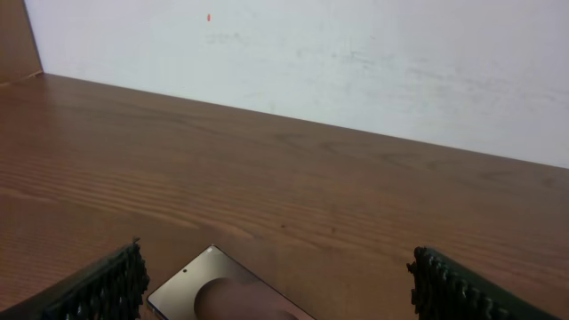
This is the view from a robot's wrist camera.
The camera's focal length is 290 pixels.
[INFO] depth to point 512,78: 56.1 cm
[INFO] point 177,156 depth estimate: 42.9 cm
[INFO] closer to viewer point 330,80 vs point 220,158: point 220,158
